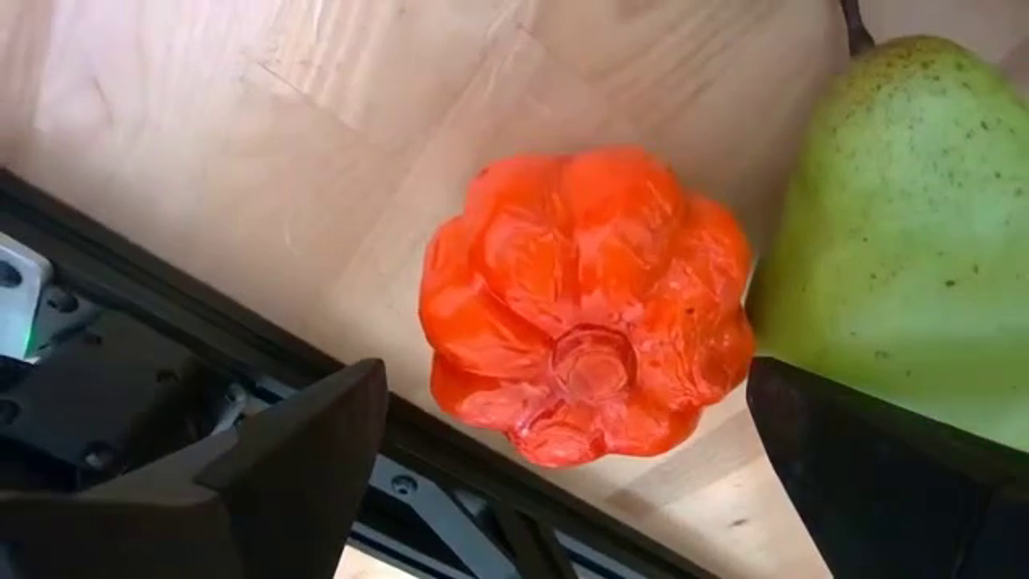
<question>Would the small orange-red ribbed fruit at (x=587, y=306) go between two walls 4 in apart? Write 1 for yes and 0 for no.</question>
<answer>1</answer>
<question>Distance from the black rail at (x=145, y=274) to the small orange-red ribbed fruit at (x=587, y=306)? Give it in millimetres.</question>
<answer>~145 mm</answer>
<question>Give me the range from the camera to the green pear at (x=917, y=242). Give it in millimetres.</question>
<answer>Somewhere near 93 mm.</answer>
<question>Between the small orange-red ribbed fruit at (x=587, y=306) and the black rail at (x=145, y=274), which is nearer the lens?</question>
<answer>The small orange-red ribbed fruit.</answer>
